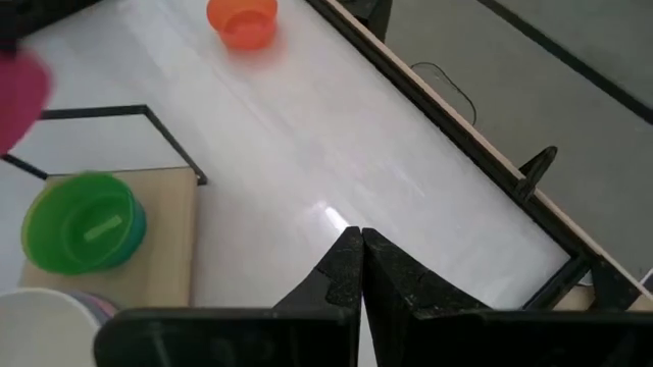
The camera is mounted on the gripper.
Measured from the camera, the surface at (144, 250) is 41.1 centimetres away.
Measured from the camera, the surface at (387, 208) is 47.8 centimetres away.
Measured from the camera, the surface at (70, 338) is 27.2 centimetres away.
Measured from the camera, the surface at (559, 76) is 159.0 centimetres away.
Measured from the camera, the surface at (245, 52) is 59.0 centimetres away.
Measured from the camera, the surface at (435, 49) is 166.8 centimetres away.
